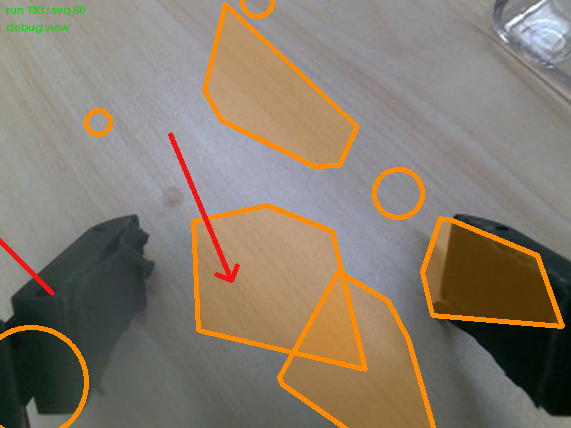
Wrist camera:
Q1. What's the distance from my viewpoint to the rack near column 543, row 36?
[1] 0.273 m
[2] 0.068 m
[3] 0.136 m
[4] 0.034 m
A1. [3]

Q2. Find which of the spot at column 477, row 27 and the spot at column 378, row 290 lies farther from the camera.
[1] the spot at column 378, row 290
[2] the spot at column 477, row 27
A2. [2]

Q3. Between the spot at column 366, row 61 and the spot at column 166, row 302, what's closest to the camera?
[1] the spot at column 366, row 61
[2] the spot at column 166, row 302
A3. [2]

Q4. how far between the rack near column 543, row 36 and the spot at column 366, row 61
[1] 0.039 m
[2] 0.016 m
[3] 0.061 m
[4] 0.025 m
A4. [3]

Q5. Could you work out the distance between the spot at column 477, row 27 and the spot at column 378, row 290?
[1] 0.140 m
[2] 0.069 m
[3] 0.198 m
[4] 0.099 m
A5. [4]

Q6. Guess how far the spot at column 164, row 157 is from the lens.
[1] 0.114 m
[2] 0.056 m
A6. [1]

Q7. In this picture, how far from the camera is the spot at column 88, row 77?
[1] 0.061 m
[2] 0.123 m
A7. [2]

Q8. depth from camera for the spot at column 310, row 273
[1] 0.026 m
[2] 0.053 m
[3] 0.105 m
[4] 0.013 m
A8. [3]

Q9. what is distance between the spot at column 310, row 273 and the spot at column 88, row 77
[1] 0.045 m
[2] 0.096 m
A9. [2]

